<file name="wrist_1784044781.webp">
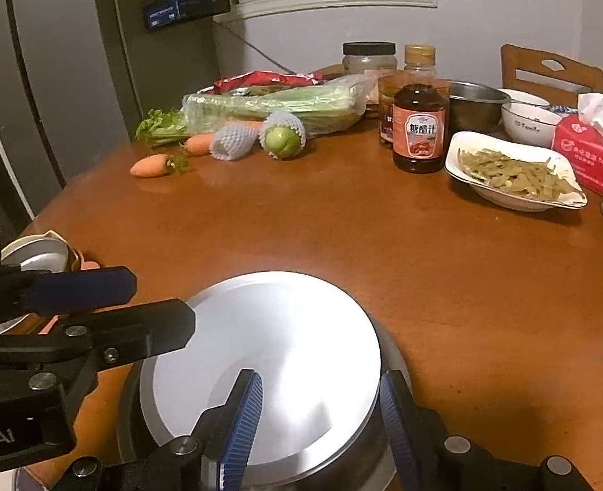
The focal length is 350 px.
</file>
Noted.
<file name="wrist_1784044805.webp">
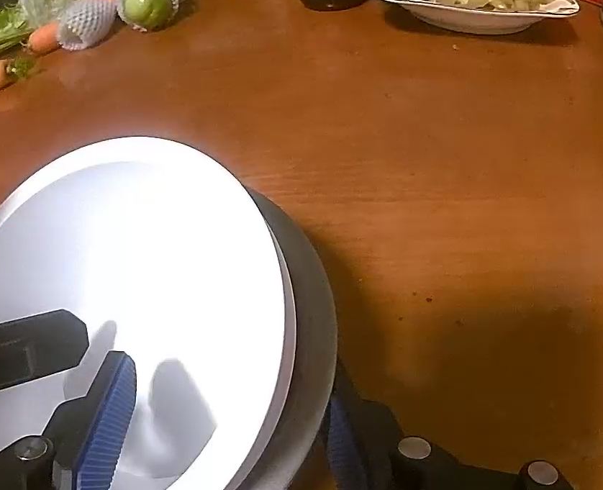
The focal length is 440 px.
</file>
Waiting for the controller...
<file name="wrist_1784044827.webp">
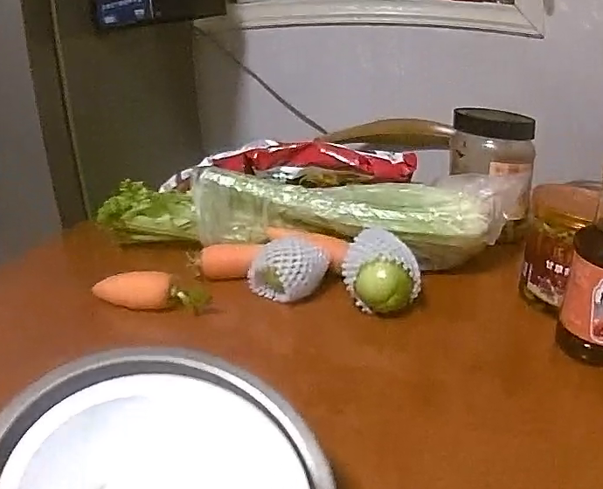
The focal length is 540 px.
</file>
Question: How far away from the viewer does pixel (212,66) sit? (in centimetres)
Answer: From the viewpoint of this photo, pixel (212,66) is 146.5 cm away.

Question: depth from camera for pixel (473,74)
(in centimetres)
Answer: The camera is separated from pixel (473,74) by 132.4 cm.

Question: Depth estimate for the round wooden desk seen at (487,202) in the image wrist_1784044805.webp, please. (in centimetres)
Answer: The z-distance from the camera to the round wooden desk seen at (487,202) in the image wrist_1784044805.webp is 18.9 cm.

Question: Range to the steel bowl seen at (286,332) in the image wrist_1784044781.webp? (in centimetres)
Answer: The distance from the camera to the steel bowl seen at (286,332) in the image wrist_1784044781.webp is 17.3 cm.

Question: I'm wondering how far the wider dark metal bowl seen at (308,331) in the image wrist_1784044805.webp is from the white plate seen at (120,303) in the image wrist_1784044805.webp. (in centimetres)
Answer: Going straight from the white plate seen at (120,303) in the image wrist_1784044805.webp to the wider dark metal bowl seen at (308,331) in the image wrist_1784044805.webp covers 6.4 cm.

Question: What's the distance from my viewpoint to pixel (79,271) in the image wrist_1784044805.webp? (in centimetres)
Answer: The estimated depth of pixel (79,271) in the image wrist_1784044805.webp from the camera is 13.2 cm.

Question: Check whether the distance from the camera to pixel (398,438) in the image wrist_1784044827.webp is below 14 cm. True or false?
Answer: False

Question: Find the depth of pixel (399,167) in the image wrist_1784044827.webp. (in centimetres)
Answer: Pixel (399,167) in the image wrist_1784044827.webp sits 58.0 cm from the camera.

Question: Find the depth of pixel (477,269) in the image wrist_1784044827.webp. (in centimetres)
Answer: Pixel (477,269) in the image wrist_1784044827.webp lies at roughly 51.4 cm from the camera.

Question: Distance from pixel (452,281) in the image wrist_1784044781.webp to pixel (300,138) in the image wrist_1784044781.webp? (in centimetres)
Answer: The segment joining pixel (300,138) in the image wrist_1784044781.webp and pixel (452,281) in the image wrist_1784044781.webp has a length of 28.3 cm.

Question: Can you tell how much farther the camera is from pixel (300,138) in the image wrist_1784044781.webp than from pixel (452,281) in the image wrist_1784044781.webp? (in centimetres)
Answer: From the camera, pixel (300,138) in the image wrist_1784044781.webp is more distant than pixel (452,281) in the image wrist_1784044781.webp by 19.4 cm.

